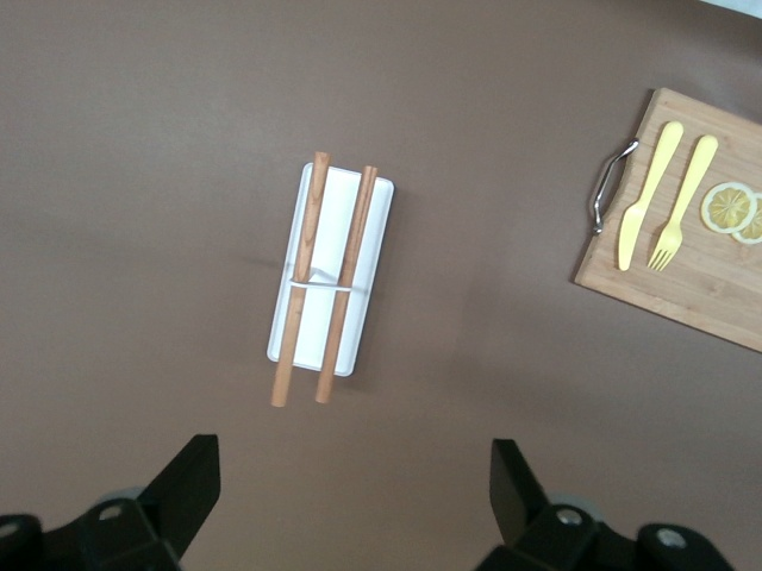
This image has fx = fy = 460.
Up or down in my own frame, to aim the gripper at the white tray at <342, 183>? up
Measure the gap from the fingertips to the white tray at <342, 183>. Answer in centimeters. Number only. 40.3
